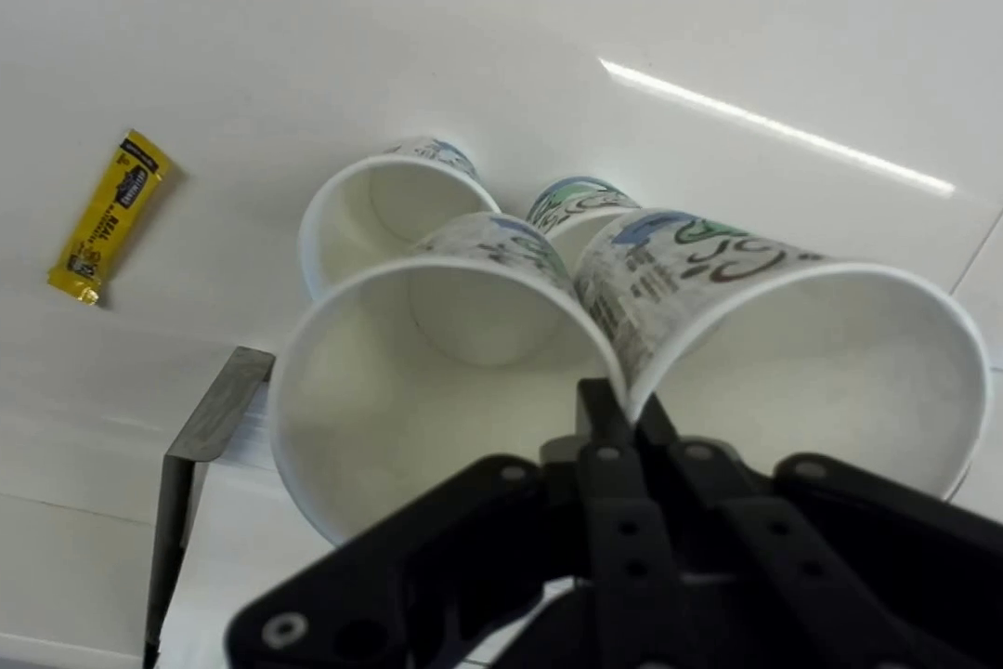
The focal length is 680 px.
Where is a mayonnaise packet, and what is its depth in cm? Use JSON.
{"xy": [138, 168], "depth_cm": 36.4}
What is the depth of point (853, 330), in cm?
18.8
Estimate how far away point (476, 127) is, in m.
0.363
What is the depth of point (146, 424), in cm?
44.8
